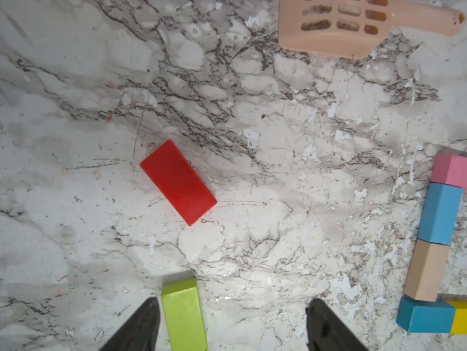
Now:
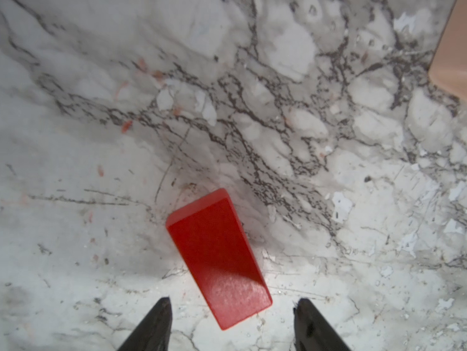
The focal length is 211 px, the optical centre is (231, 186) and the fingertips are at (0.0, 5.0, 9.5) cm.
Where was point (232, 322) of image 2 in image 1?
[194, 220]
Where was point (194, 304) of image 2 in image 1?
[173, 221]
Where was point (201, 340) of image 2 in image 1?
[184, 247]
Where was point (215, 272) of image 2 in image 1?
[178, 192]
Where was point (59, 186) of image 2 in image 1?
[79, 160]
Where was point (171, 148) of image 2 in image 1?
[135, 125]
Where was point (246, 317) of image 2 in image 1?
[203, 216]
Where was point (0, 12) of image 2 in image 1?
[38, 78]
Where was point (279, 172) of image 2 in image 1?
[203, 125]
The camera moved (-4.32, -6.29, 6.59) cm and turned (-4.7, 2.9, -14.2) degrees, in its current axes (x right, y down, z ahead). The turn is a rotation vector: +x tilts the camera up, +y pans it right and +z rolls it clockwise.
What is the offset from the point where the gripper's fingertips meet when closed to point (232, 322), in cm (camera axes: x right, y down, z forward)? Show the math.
In image 1: (194, 220)
Lens distortion: small
Corrected for the turn = (194, 220) rotated by (4.7, -2.9, 14.2) degrees = (178, 191)
Parallax in y = 191 - 322 = -131 px
Pixels from centre = 191 - 186 = 5 px
Depth = (focal length * move down - pixels from centre * move ahead) / parallax = (211 * (-6.29) - 5 * 6.59) / (-131) = (-1327.19 - 32.95) / (-131) = -1360.14 / (-131) = 10.4 cm
Right of the camera ~ 0.0 cm
Down from the camera ~ 6.2 cm
Offset = (right, down, depth) - fingertips = (0.0, 6.2, 10.4) - (0.0, 5.0, 9.5) = (0.0, 1.2, 0.9) cm
Between the fingers? maybe
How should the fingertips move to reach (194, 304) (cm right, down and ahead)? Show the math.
In image 1: (173, 221)
Lens distortion: small
Corrected for the turn = (173, 221) rotated by (4.7, -2.9, 14.2) degrees = (157, 187)
Parallax in y = 187 - 304 = -117 px
Pixels from centre = 187 - 186 = 1 px
Depth = (focal length * move down - pixels from centre * move ahead) / parallax = (211 * (-6.29) - 1 * 6.59) / (-117) = (-1327.19 - 6.59) / (-117) = -1333.78 / (-117) = 11.4 cm
Right of the camera ~ -2.0 cm
Down from the camera ~ 5.9 cm
Offset = (right, down, depth) - fingertips = (-2.0, 5.9, 11.4) - (0.0, 5.0, 9.5) = (-2.0, 0.9, 1.9) cm
Between the fingers? maybe
